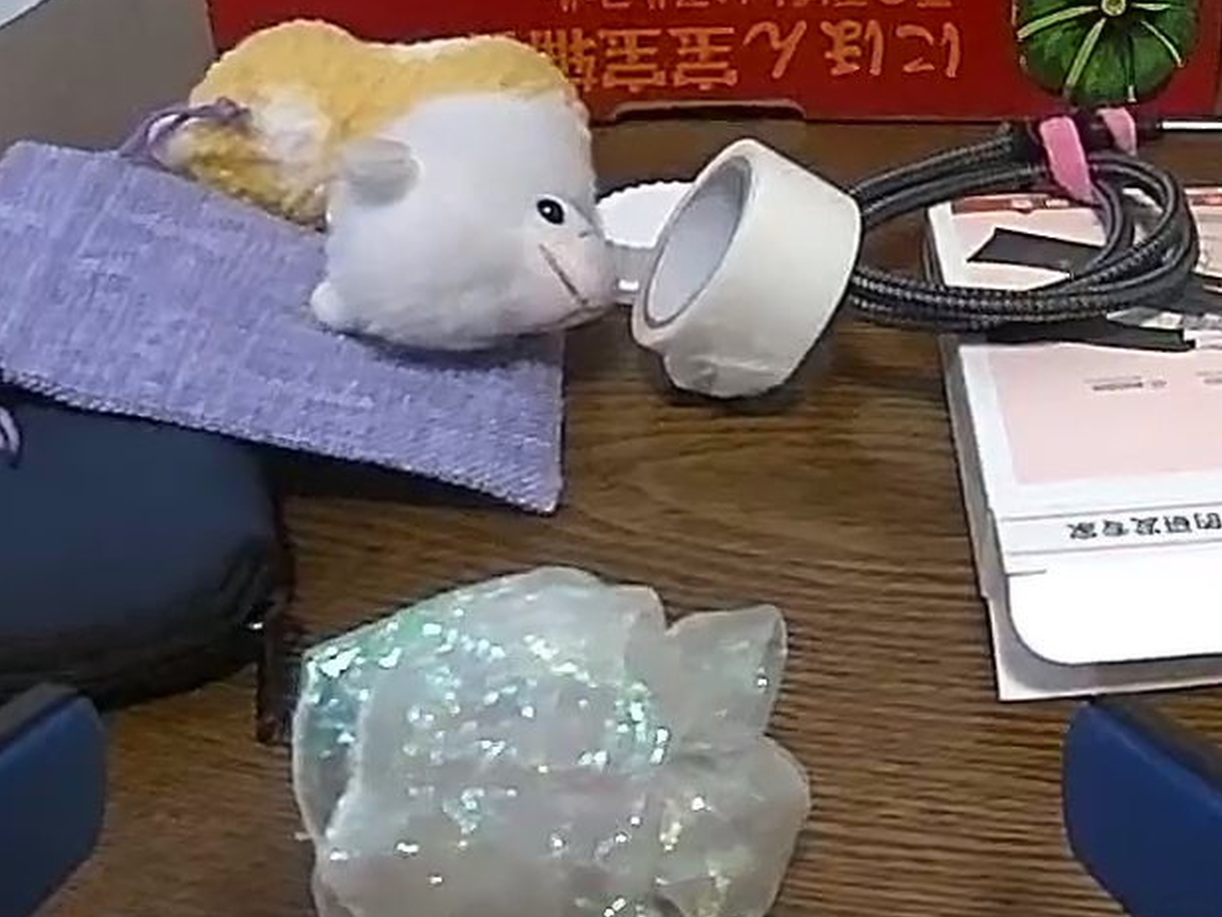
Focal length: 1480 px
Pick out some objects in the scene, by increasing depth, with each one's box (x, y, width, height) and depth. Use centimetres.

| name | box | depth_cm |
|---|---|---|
| black coiled cable | [844, 129, 356, 208] | 28.9 |
| white tape roll | [632, 141, 230, 257] | 29.4 |
| plush hamster toy | [156, 22, 460, 329] | 30.1 |

